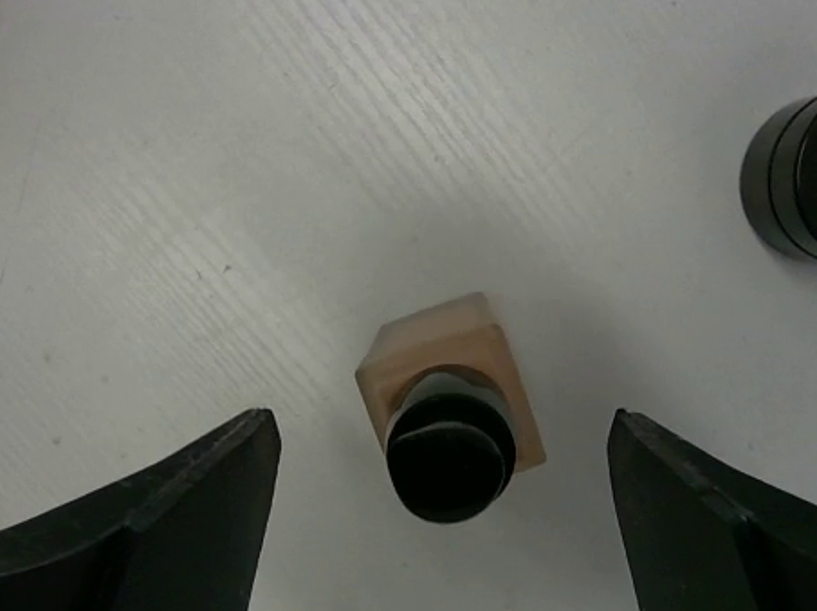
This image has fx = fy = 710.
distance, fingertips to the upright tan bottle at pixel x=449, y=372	2.1 centimetres
